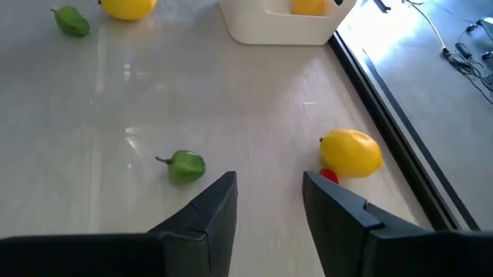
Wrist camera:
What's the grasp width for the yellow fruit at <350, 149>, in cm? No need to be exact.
6 centimetres
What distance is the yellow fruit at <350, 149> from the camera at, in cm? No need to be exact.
27 centimetres
